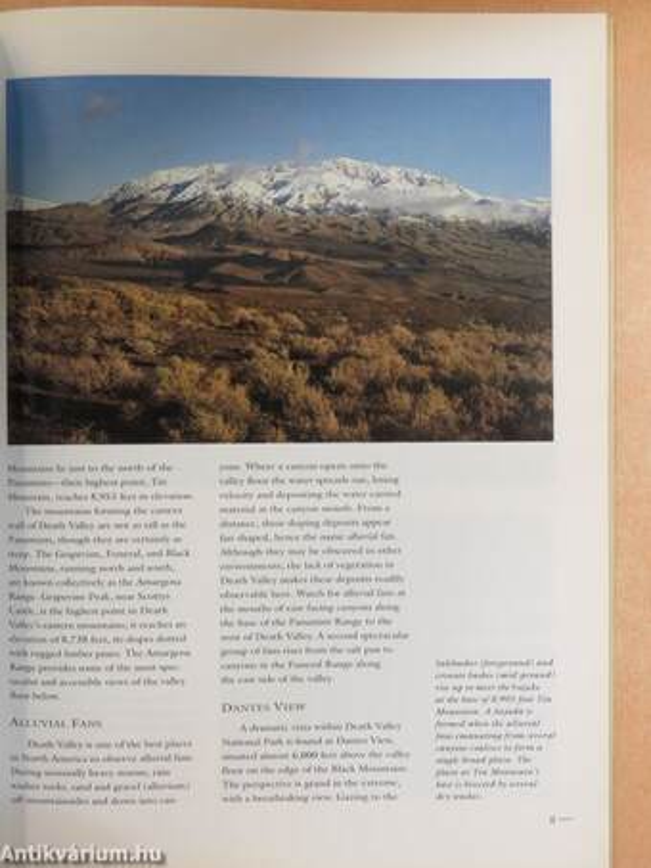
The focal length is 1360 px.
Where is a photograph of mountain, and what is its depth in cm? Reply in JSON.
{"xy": [276, 261], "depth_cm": 46.0}
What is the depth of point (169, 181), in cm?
45.9
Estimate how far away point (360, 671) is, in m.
0.464
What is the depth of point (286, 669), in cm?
46.3
